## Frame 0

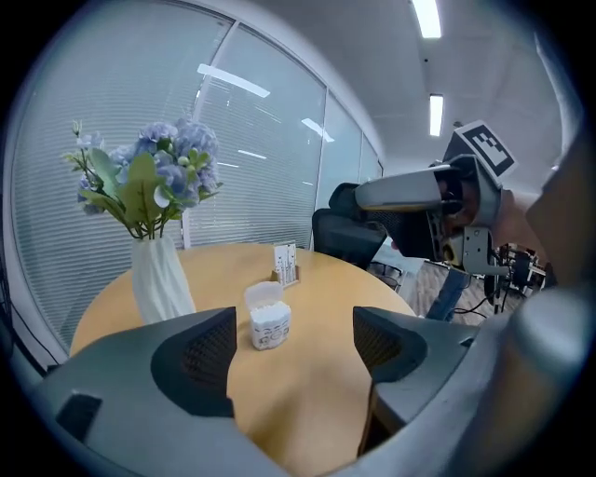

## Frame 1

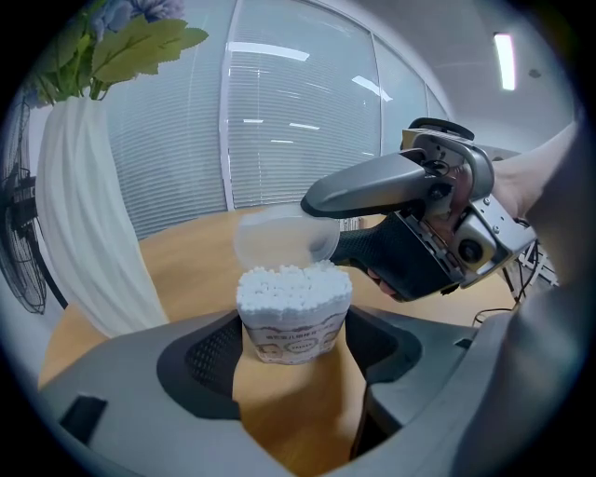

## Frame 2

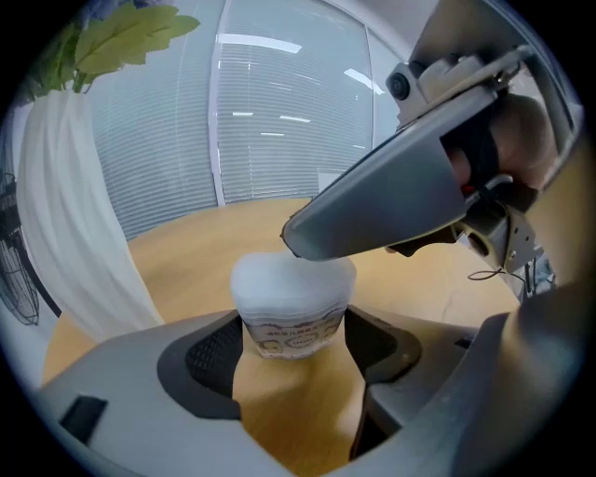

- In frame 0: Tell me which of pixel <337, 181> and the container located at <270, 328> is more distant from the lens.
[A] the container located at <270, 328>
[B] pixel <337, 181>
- B
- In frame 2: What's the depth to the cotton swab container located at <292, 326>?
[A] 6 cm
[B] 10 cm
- A
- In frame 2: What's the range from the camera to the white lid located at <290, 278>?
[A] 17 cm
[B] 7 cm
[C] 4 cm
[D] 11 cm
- B
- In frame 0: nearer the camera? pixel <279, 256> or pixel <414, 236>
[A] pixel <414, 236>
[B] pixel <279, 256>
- A
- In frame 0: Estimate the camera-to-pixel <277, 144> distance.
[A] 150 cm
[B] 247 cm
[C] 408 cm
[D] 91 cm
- D
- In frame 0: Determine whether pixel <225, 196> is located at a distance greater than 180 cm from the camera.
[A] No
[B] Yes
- A
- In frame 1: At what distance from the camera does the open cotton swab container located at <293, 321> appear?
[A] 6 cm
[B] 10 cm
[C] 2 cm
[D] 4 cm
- A
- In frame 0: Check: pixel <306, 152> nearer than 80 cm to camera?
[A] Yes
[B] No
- B
